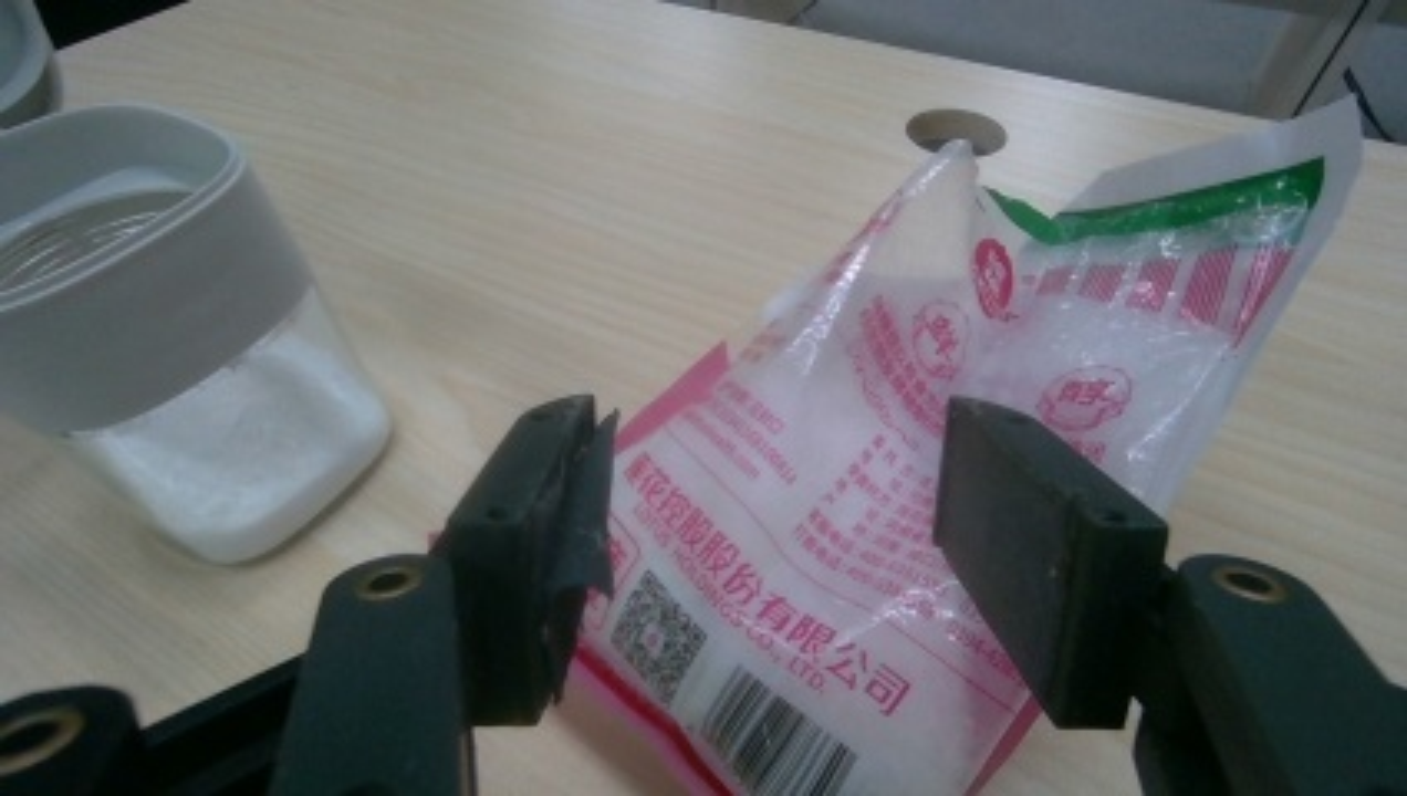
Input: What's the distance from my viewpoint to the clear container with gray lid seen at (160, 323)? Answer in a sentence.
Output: The camera sees the clear container with gray lid seen at (160, 323) at a depth of 15.7 centimetres.
